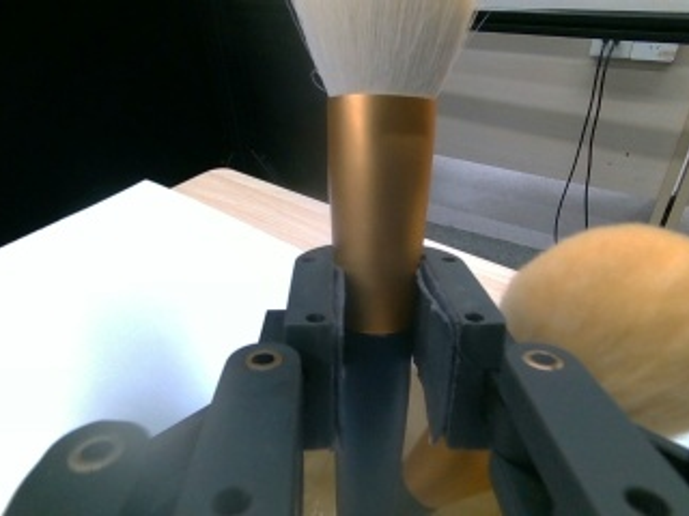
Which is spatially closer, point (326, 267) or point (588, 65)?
point (326, 267)

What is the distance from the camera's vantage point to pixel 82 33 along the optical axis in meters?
0.918

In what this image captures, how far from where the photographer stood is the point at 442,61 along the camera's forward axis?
0.232 feet

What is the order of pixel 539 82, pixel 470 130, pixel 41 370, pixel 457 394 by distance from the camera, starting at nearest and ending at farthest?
pixel 457 394
pixel 41 370
pixel 539 82
pixel 470 130

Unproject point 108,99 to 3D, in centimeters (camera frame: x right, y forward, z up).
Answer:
(-51.0, 99.5, 34.3)

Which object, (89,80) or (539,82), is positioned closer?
(89,80)

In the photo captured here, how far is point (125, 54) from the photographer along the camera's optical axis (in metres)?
0.989

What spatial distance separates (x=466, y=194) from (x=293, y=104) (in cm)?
66.7

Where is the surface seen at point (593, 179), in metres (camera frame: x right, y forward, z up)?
(0.682, 1.294, 0.216)

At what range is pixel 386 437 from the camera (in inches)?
3.41

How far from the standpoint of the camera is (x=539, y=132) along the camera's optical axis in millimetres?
1305

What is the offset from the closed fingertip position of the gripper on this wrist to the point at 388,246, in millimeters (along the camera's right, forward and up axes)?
(1, -37, 8)

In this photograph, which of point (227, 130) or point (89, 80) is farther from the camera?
point (227, 130)

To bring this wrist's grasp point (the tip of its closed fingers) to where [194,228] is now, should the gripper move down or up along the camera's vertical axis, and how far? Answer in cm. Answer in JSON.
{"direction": "up", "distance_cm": 3.4}

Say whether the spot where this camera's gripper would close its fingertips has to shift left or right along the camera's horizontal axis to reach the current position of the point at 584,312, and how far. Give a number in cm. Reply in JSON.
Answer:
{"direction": "right", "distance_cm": 4.2}

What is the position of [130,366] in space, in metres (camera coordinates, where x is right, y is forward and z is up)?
(-0.143, 0.308, -0.073)

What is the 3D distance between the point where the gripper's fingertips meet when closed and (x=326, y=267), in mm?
33

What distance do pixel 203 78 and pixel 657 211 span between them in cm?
122.3

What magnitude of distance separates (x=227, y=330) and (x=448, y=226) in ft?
4.607

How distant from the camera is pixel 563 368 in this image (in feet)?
0.217

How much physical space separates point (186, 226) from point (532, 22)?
737mm

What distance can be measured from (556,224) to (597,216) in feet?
0.376

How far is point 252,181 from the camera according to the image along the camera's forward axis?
0.566 metres

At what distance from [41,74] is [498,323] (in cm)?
108.8

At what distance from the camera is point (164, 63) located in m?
1.056

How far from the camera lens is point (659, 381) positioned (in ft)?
0.290

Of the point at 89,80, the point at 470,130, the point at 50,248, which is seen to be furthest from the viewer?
the point at 470,130
